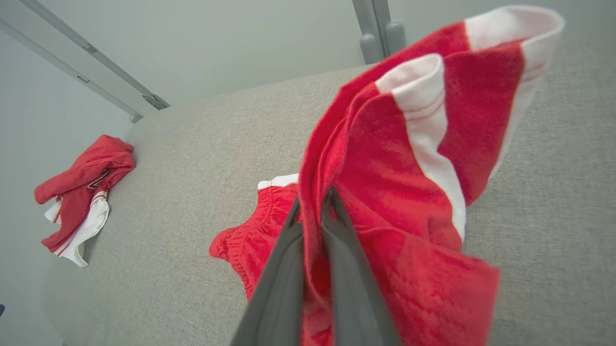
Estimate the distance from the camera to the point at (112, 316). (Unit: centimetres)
29.3 cm.

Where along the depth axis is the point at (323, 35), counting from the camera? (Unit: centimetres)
The depth is 55.2 cm.

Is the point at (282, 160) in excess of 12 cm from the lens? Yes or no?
yes

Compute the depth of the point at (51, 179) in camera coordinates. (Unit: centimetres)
Close to 38.7 cm.

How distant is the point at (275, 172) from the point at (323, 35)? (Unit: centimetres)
It's about 43.5 cm.

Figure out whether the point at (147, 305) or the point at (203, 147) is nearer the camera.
The point at (147, 305) is the nearer one.

